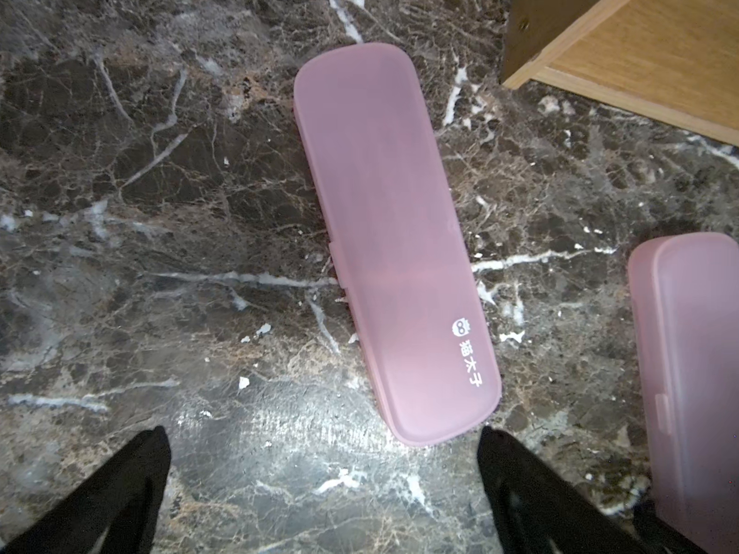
[INFO] longest side of the outer pink case at (400,258): 0.220 m
[INFO] required jaw opening for the outer pink case at (400,258): 0.075 m
